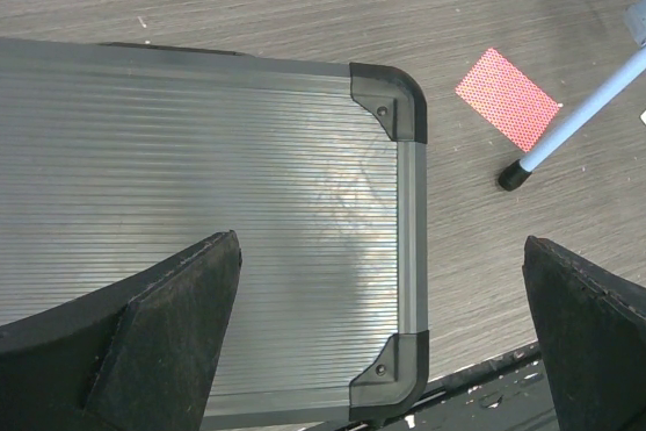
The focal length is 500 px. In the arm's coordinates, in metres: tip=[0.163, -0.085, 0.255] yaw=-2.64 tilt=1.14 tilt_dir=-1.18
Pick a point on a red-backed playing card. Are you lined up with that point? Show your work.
Red-backed playing card: at (508, 98)
Going straight down, the gripper lands at: (322, 274)
Offset right in the picture ≈ 0.178 m
Offset up in the picture ≈ 0.171 m
Picture right, in the arm's axes = (cos(yaw), sin(yaw)) = (cos(-2.64), sin(-2.64)) = (-0.877, -0.481)
Picture up, in the arm's axes = (-sin(yaw), cos(yaw)) = (0.481, -0.877)
Move = offset right × picture right + offset up × picture up = 0.178 × (-0.877, -0.481) + 0.171 × (0.481, -0.877) = (-0.074, -0.236) m
Goal = tip + move = (0.163, -0.085) + (-0.074, -0.236) = (0.089, -0.321) m
Distance to move = √((-0.074)² + (-0.236)²) = 0.247 m
Lined up (within 0.02 m)? 0.247 ≥ 0.02, so no
